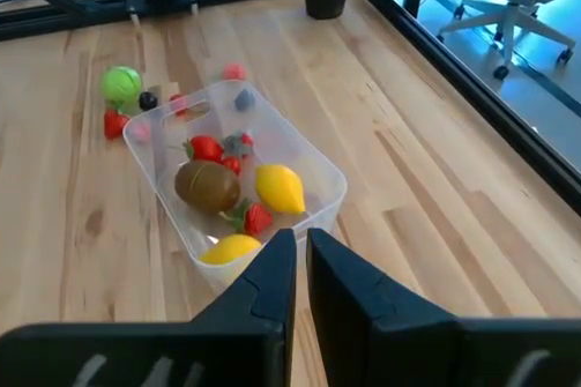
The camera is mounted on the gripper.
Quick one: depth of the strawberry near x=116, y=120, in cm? 46.3 cm
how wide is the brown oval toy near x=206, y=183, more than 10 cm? no
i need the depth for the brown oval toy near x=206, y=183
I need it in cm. 35.5 cm
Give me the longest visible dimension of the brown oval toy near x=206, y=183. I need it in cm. 6.4 cm
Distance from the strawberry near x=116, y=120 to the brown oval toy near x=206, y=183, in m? 0.184 m
